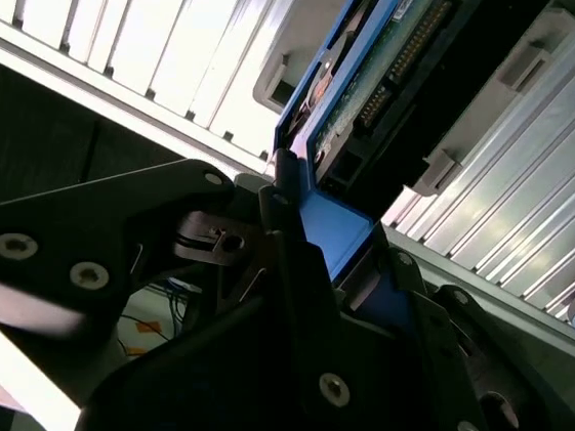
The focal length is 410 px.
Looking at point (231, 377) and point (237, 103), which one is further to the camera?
point (237, 103)

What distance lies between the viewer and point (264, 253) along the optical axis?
0.322ft

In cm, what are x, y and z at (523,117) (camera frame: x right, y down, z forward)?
(22.3, -9.3, 38.0)

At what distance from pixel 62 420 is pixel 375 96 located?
0.357 ft

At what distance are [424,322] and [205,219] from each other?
59 millimetres

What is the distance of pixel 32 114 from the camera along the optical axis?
47.95 inches

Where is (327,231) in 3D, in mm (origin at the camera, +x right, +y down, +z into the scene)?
(13, 5, 133)

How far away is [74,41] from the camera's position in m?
0.353

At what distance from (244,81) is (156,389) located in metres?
0.343

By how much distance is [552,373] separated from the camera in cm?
180.1

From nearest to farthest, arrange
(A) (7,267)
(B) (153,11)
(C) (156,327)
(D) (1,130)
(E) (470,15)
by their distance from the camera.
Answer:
(A) (7,267), (E) (470,15), (B) (153,11), (D) (1,130), (C) (156,327)

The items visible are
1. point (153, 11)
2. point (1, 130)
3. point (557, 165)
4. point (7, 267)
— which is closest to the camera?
point (7, 267)

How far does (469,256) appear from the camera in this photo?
45.9 cm

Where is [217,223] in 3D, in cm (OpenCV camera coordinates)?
(-1.8, 0.2, 10.6)

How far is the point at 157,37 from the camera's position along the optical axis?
35.1 cm

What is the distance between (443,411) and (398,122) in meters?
0.078

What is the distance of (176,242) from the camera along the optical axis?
105 millimetres

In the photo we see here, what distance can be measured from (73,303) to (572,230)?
1.680ft

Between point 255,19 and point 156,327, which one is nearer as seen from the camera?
point 255,19

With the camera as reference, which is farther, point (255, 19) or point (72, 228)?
point (255, 19)

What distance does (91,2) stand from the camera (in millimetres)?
338

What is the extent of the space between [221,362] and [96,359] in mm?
22

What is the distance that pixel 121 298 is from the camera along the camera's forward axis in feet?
0.232
